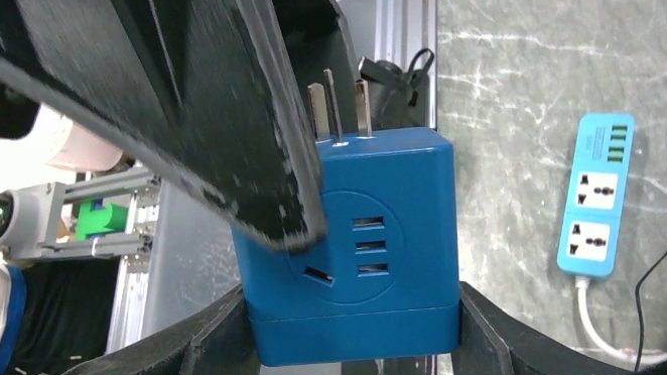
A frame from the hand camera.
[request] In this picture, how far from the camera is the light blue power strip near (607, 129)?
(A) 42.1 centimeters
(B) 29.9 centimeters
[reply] (A)
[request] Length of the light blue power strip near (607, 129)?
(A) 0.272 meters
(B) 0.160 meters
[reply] (B)
